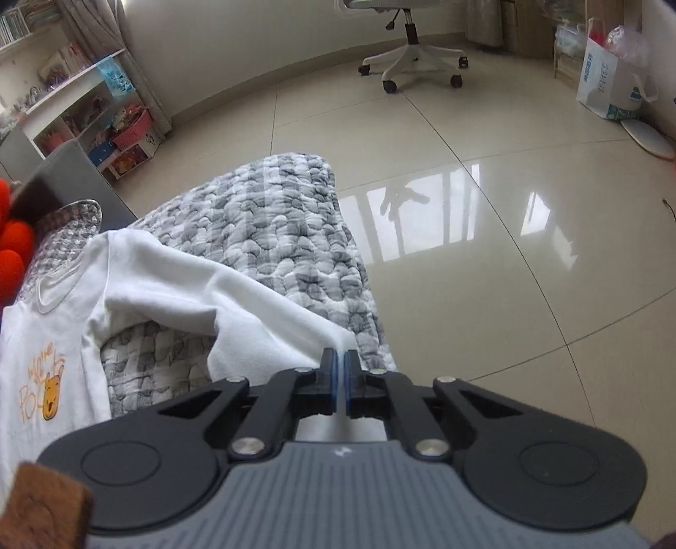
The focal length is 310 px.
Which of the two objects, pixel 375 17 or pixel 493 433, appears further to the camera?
pixel 375 17

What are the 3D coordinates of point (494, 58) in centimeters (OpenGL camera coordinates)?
(89.4, 128.4, -130.8)

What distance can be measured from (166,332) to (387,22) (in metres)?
2.093

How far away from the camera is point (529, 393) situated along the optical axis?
1.534 ft

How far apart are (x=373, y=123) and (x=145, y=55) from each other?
1610 mm

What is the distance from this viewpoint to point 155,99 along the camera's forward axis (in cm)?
151.9

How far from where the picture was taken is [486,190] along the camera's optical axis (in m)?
0.762

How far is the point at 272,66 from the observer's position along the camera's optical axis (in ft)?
5.286

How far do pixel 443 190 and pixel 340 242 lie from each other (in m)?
0.632

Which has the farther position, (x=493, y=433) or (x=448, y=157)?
(x=448, y=157)

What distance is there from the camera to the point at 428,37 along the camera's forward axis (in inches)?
59.53

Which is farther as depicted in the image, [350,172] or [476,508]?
[350,172]

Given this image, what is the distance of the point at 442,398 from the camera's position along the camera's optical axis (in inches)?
3.07

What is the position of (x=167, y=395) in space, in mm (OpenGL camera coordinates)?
(-117, -78, -180)

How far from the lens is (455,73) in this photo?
1.139 m

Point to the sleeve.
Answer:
(271, 321)

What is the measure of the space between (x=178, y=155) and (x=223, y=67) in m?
0.683

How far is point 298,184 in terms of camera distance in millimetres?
310
